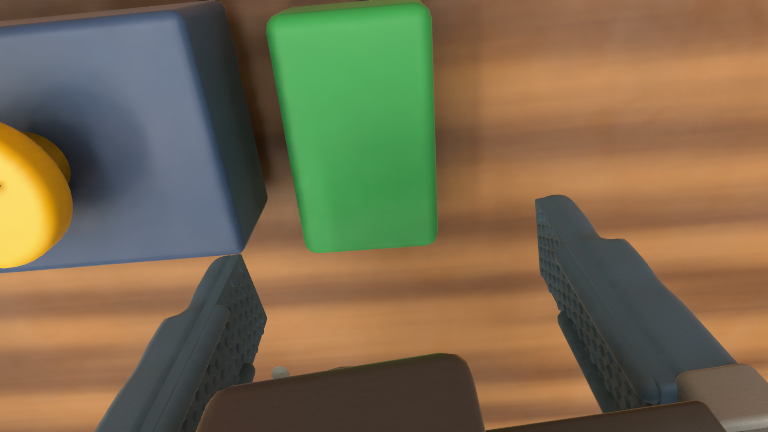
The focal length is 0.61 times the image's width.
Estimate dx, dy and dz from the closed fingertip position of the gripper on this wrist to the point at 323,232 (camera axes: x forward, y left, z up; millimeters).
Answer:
(47, 29, 8)

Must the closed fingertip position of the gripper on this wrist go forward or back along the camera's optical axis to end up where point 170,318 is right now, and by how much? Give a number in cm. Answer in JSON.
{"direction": "back", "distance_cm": 2.9}

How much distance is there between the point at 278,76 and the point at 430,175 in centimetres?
7.0

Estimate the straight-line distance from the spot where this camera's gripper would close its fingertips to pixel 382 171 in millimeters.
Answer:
48

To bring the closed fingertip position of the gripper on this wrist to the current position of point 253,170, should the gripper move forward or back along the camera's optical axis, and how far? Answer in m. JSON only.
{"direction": "forward", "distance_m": 0.049}

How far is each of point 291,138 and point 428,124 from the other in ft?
0.175

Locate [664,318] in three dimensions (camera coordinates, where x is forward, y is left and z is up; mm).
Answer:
(93, -55, -20)

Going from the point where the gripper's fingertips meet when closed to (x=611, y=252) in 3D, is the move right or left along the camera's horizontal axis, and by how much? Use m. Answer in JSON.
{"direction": "right", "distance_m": 0.052}

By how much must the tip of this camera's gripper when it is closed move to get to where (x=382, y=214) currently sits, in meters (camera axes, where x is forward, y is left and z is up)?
(0.043, 0.003, 0.016)

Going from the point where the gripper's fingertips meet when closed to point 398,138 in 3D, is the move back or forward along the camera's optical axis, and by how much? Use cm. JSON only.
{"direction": "forward", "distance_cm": 2.8}

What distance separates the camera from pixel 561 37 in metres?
0.206

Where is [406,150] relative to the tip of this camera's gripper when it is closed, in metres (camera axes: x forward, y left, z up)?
(0.030, -0.006, 0.041)

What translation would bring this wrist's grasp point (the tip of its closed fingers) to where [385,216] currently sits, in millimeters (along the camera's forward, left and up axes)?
(44, 2, 15)

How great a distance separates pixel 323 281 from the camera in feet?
0.871

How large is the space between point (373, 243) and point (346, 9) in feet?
0.308

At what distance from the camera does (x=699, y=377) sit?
0.078 metres

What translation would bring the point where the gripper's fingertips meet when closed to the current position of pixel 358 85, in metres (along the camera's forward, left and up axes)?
(0.018, 0.012, 0.063)

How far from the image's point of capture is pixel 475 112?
0.221m

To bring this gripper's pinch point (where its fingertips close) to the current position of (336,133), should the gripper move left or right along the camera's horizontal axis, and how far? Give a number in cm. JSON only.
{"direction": "left", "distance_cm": 2.1}

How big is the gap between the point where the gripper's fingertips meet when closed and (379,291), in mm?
115
